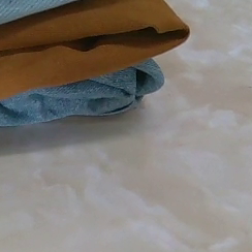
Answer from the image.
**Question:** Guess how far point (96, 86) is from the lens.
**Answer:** 207 mm

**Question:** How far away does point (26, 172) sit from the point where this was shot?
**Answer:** 195 mm

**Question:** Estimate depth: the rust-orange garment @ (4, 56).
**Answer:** 161 mm

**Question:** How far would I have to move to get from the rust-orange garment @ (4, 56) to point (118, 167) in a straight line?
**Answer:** 82 mm

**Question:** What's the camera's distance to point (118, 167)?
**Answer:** 208 mm

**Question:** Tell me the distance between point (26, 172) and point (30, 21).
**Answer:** 74 mm

